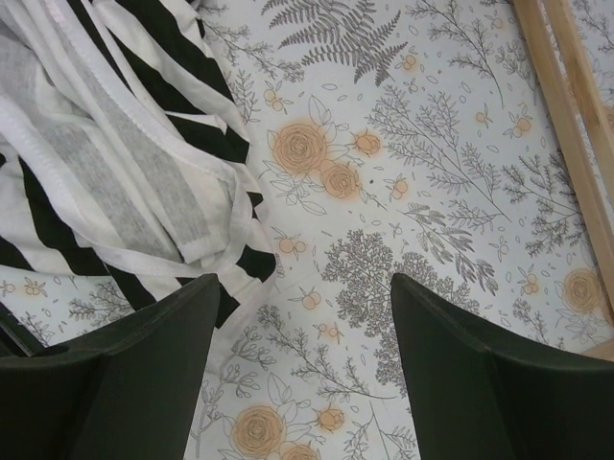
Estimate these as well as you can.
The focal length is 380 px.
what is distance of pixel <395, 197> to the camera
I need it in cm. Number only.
31.0
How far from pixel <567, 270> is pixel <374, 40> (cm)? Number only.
26.2
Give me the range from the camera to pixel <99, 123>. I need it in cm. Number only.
21.6
